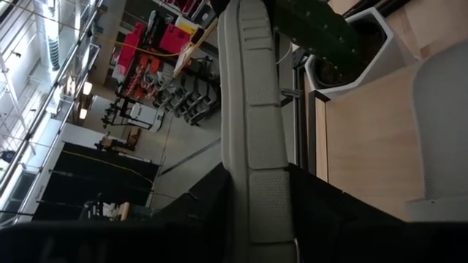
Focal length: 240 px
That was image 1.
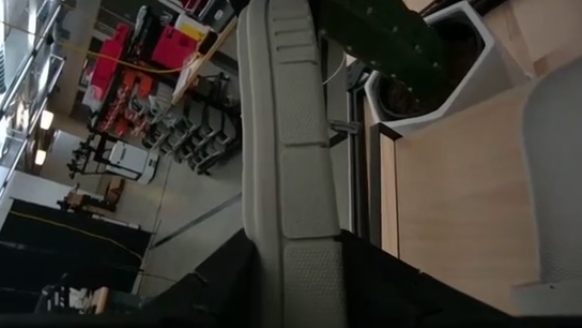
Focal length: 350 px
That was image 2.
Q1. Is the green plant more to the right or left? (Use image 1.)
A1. right

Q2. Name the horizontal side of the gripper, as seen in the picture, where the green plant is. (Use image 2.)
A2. right

